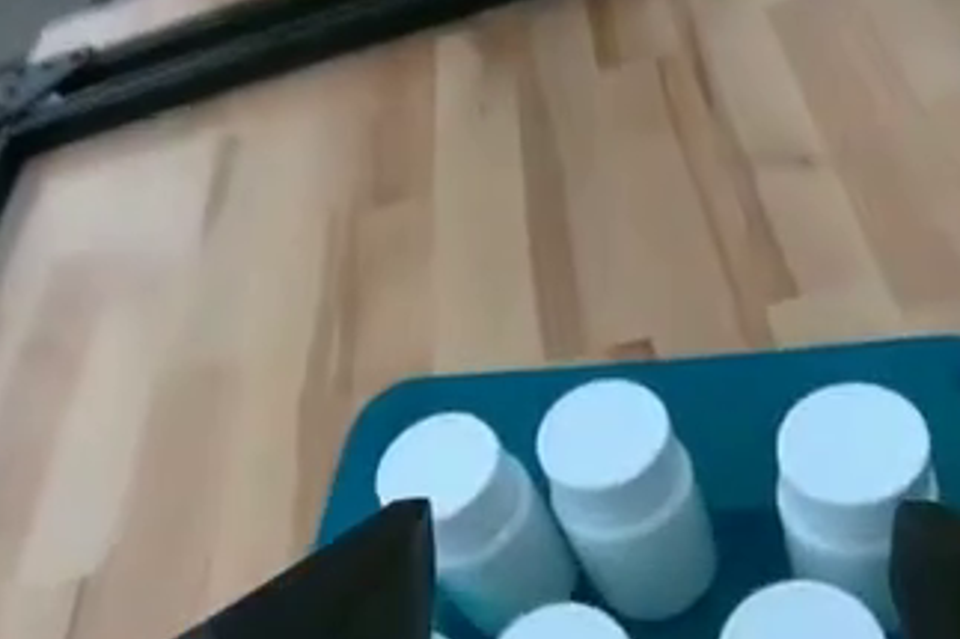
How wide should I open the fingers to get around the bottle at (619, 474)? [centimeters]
roughly 3.8 cm
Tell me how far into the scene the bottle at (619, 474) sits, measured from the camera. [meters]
roughly 0.254 m
